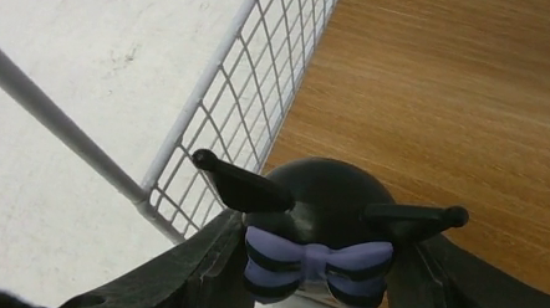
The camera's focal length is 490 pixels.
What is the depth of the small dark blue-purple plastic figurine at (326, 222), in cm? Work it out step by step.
True size ~ 3.1 cm
Edges: (320, 293), (332, 160)
Size in the image = sqrt((332 - 320)**2 + (293 - 160)**2) = 134 px
Depth = focal length * true size / size in the image = 490 * 3.1 / 134 = 11.3 cm
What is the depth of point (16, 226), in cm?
20.4
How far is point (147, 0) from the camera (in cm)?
26.0
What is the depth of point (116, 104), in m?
0.230
